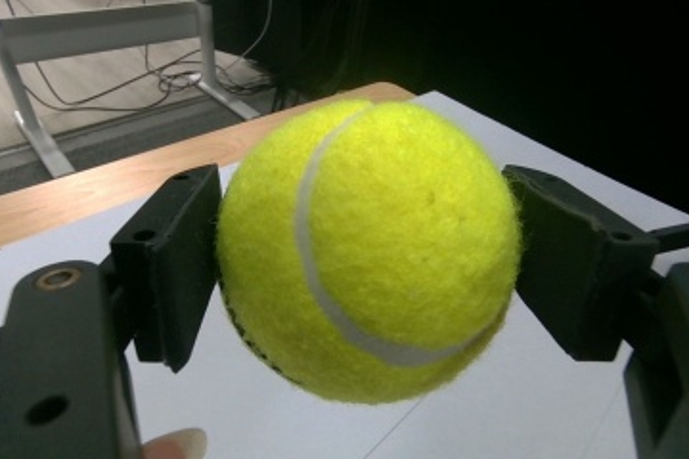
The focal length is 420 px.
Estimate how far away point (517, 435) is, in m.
0.267
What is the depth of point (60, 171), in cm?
139.2
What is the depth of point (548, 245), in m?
0.088
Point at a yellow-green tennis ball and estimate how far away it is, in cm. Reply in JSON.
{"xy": [368, 224], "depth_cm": 6.1}
